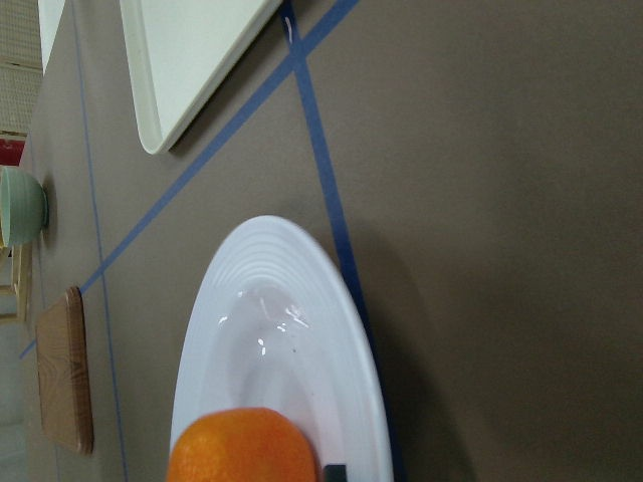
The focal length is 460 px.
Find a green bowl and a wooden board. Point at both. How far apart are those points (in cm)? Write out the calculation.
Green bowl: at (23, 198), depth ≈ 74.4 cm
Wooden board: at (65, 404), depth ≈ 64.0 cm
Offset across the image ≈ 31.9 cm
Depth offset = 74.4 - 64.0 = 10.4 cm
Straight-line distance = √(offset across the image² + depth offset²) = √(31.9² + 10.4²) = 33.6 cm
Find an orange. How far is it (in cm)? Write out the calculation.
Pixel: (237, 444)
Edge pixels: (175, 444), (308, 444)
Size in the image = 308 - 175 = 133 px
True size ≈ 5.6 cm
Depth = focal length · true size / size in the image = 460 · 5.6 / 133 = 19.4 cm
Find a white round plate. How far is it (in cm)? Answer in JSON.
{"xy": [275, 336], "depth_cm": 22.5}
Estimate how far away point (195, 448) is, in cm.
18.5
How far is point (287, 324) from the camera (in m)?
0.215
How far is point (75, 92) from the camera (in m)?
0.605
